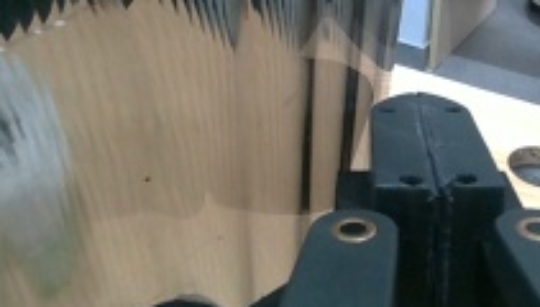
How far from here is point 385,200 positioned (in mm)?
80

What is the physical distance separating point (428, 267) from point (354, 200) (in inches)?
0.61

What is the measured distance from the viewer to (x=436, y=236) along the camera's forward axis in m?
0.080

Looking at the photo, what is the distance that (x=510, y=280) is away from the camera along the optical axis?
0.064m

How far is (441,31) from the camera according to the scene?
5.353ft

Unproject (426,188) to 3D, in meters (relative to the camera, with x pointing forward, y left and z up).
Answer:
(0.079, -0.023, -0.005)

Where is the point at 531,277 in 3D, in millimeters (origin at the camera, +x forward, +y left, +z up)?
(59, -29, -14)

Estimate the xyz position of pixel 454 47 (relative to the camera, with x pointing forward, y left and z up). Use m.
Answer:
(1.761, -0.612, 0.352)

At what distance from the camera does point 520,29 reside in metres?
1.852

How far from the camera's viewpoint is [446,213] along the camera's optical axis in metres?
0.079

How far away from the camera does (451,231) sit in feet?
0.260

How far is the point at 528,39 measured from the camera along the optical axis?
179.2 cm

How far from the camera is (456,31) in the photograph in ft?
5.667
